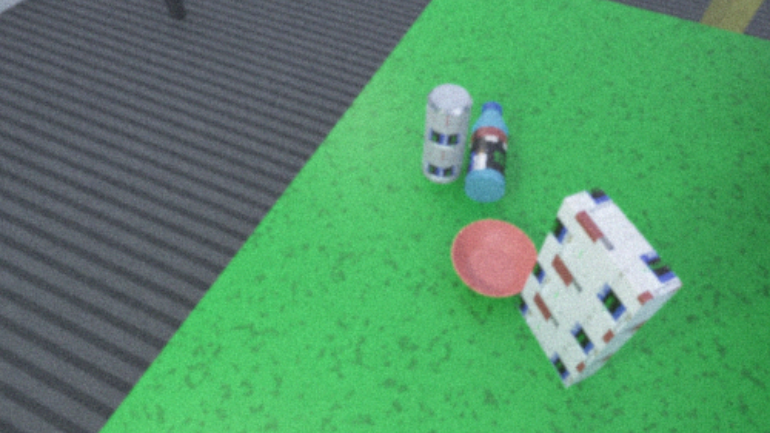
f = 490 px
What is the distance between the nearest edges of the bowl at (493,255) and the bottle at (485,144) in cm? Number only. 5.0
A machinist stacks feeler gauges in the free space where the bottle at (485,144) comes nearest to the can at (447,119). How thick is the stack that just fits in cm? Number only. 0.7
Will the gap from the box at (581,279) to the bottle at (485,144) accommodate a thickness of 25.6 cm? Nope
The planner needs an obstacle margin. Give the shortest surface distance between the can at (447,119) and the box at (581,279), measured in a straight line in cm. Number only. 18.3
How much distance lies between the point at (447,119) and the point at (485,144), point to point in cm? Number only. 9.9
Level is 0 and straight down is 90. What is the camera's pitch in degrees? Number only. 56
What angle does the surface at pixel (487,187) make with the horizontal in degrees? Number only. 89
